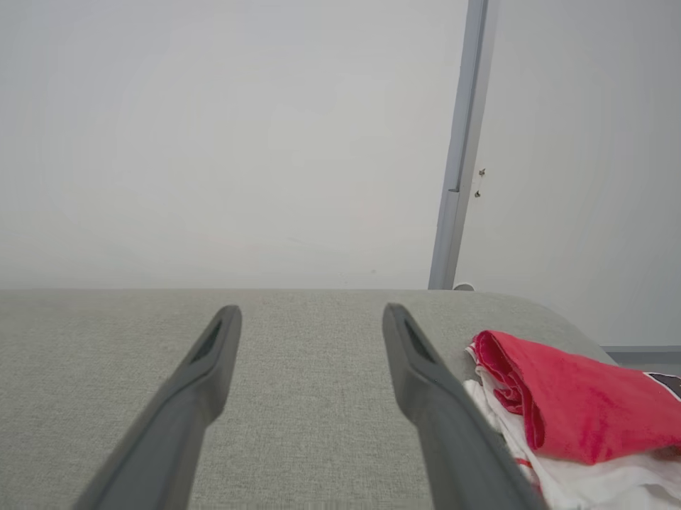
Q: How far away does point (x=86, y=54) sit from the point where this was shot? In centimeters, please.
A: about 50.3 centimeters
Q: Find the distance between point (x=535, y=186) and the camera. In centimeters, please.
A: about 68.4 centimeters
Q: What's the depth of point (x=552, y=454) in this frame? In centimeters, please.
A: about 21.1 centimeters
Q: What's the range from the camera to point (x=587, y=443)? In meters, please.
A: about 0.216 meters
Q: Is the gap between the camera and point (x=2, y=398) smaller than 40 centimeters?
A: yes
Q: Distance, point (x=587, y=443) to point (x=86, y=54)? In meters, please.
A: about 0.732 meters
